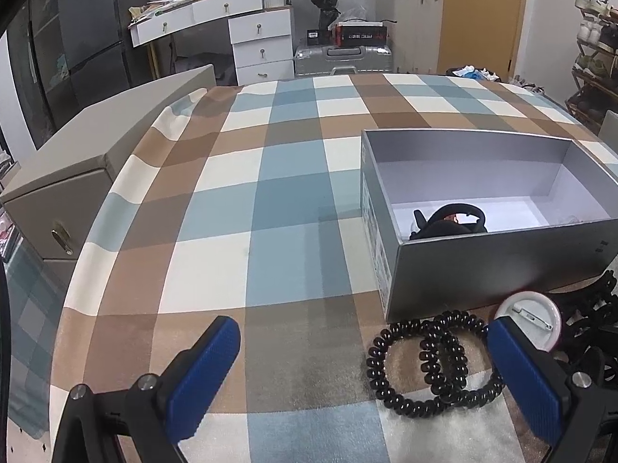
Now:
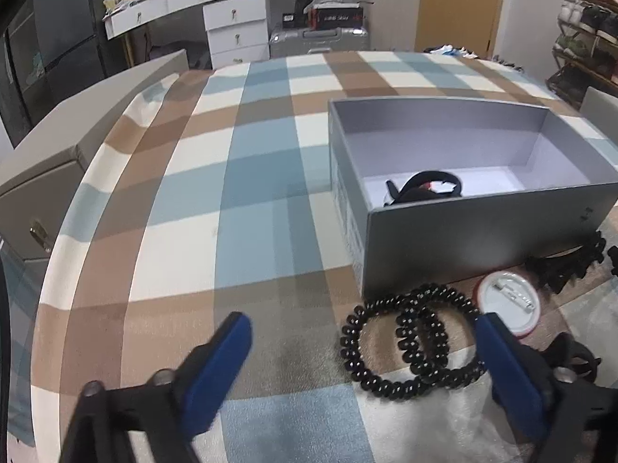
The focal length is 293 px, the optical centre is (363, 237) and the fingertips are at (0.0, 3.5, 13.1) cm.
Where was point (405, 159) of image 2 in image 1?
[432, 187]
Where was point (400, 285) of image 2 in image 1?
[424, 311]
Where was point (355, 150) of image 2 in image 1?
[386, 179]
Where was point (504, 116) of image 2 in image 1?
[528, 148]
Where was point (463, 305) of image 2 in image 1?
[482, 331]
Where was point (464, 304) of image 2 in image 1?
[483, 330]
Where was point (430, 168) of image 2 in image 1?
[456, 200]
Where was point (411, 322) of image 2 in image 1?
[434, 346]
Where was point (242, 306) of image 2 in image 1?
[272, 325]
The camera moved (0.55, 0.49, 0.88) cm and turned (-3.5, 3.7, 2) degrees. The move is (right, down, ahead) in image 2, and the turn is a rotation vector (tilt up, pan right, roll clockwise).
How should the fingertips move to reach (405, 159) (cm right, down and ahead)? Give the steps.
Same point in image 1: (432, 187)
Lens distortion: small
Without the rotation = (432, 187) rotated by (3.5, -3.7, -2) degrees = (411, 167)
Disparity in y = 167 - 159 = 8 px, too small to triangulate
Depth by eye ≈ 20.1 cm
Right of the camera ≈ 3.0 cm
Down from the camera ≈ -5.6 cm
From the fingertips = (right, down, depth) - fingertips = (3.0, -5.6, 20.1) - (0.0, 3.5, 13.1) = (3.0, -9.1, 7.0) cm
Between the fingers? no
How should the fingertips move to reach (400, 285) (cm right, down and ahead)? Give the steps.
Same point in image 1: (424, 311)
Lens distortion: small
Without the rotation = (424, 311) rotated by (3.5, -3.7, -2) degrees = (406, 290)
Disparity in x = 406 - 400 = 6 px, too small to triangulate
Depth by eye ≈ 14.3 cm
Right of the camera = (x - centre x) · depth / focal length = (400 - 363) · 14.3 / 293 = 1.8 cm
Down from the camera = (y - centre y) · depth / focal length = (285 - 237) · 14.3 / 293 = 2.3 cm
From the fingertips = (right, down, depth) - fingertips = (1.8, 2.3, 14.3) - (0.0, 3.5, 13.1) = (1.8, -1.2, 1.2) cm
Between the fingers? maybe
